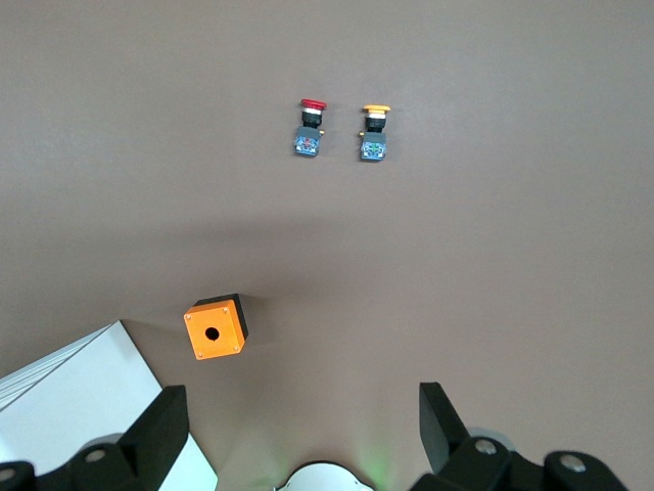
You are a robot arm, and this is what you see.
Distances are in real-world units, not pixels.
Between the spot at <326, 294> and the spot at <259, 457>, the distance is 34.1 cm.
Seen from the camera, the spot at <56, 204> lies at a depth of 62.7 cm.
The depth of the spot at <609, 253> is 62.6 cm.
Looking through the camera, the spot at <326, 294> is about 65.1 cm away.
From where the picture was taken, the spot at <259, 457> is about 72.2 cm away.
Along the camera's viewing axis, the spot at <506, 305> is 64.9 cm out.
